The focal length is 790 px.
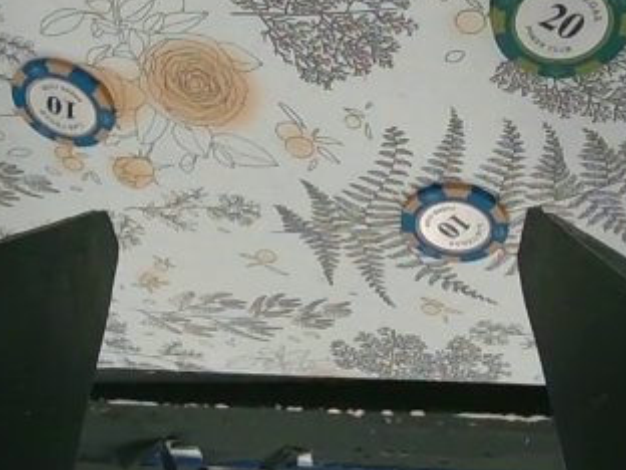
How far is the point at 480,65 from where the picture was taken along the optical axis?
0.800ft

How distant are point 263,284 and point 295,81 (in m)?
0.12

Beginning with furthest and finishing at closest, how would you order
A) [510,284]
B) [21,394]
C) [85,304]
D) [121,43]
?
[510,284] → [121,43] → [85,304] → [21,394]

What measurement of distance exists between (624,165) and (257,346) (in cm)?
19.8

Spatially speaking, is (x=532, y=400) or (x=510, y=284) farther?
(x=532, y=400)

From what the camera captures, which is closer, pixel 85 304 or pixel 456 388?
pixel 85 304

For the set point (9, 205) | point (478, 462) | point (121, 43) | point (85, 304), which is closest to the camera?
point (85, 304)

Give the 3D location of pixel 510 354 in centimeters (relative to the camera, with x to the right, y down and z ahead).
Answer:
(8.7, 5.2, 35.3)

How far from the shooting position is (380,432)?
0.42 m

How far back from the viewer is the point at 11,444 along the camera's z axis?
0.10m

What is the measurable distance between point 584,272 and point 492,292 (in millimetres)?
208

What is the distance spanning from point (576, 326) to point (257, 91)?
0.17 metres

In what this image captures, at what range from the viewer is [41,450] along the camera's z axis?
0.11 m

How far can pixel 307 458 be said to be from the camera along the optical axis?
0.46m

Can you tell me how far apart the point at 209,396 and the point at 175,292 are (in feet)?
0.29

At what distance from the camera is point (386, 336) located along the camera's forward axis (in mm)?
362

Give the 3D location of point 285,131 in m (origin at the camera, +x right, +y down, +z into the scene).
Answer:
(-0.010, -0.038, 0.281)

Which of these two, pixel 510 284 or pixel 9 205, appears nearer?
pixel 510 284

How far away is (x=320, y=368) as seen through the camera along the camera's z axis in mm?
393

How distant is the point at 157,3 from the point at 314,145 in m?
0.07

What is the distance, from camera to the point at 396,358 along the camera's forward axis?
0.37 meters

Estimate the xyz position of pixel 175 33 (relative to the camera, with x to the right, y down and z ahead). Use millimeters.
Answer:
(-46, -68, 258)

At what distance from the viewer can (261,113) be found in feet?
0.91
